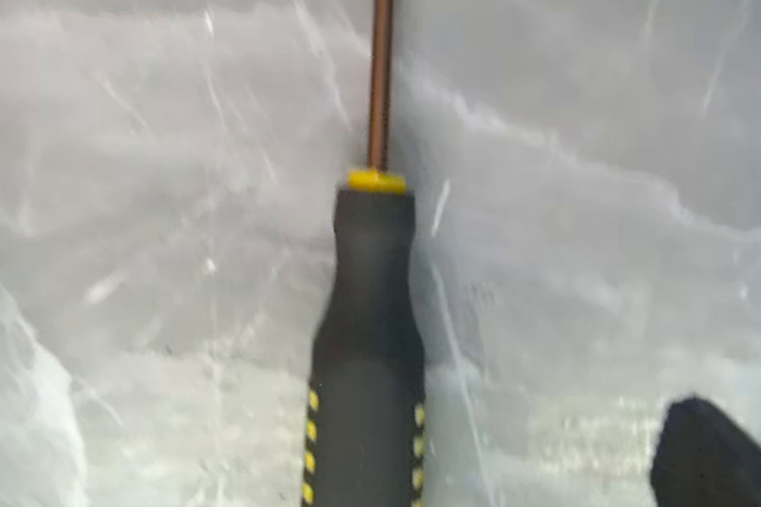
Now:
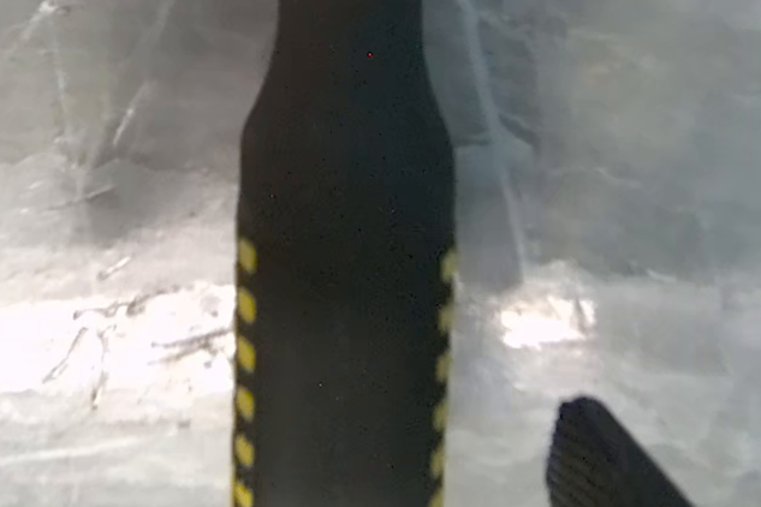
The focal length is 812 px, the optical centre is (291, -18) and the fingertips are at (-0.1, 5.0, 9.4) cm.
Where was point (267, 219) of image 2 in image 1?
[326, 380]
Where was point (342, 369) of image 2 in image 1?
[363, 469]
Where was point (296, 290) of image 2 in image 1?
[341, 417]
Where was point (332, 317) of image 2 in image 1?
[359, 434]
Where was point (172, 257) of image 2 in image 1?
[266, 431]
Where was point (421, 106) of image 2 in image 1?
[410, 330]
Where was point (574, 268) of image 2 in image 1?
[507, 453]
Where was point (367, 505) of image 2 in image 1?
out of view
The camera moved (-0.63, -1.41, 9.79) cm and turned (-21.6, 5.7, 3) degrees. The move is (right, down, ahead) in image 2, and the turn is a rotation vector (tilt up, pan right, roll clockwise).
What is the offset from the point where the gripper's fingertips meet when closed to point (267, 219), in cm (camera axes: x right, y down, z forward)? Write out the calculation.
Same point in image 1: (326, 380)
Lens distortion: small, but non-square pixels can throw off triangulation
Depth ≈ 8.8 cm
Right of the camera ≈ -0.3 cm
Down from the camera ≈ 2.4 cm
Offset = (right, down, depth) - fingertips = (-0.3, 2.4, 8.8) - (-0.1, 5.0, 9.4) = (-0.2, -2.6, -0.6) cm
Between the fingers? no
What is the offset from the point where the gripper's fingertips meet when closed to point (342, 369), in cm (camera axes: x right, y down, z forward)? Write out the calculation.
Same point in image 1: (363, 469)
Lens distortion: small, but non-square pixels can throw off triangulation
Depth ≈ 8.7 cm
Right of the camera ≈ 0.6 cm
Down from the camera ≈ 3.9 cm
Offset = (right, down, depth) - fingertips = (0.6, 3.9, 8.7) - (-0.1, 5.0, 9.4) = (0.7, -1.1, -0.7) cm
Between the fingers? maybe
